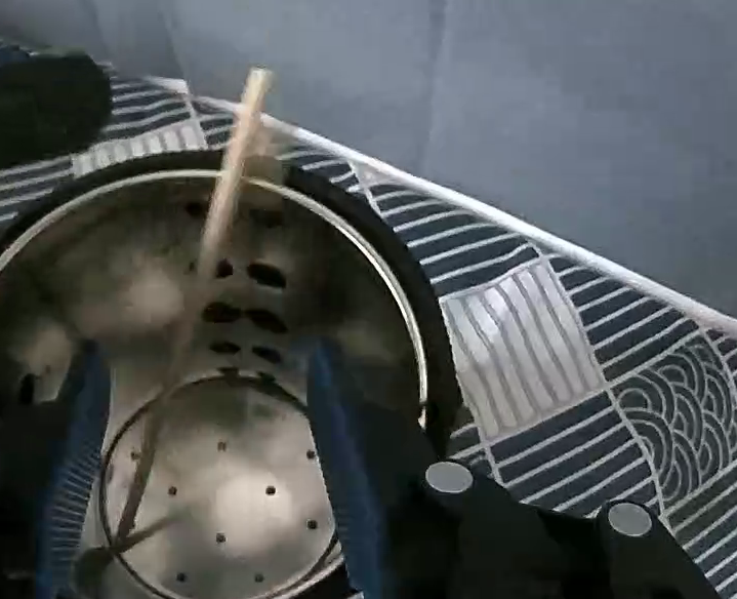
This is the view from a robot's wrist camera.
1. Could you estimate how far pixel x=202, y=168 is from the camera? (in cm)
Maybe 13.8 cm.
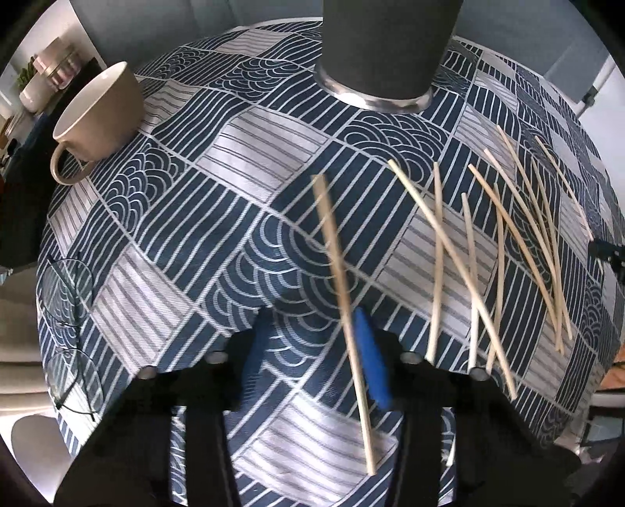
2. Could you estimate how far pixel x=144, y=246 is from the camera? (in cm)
Maybe 13.8 cm.
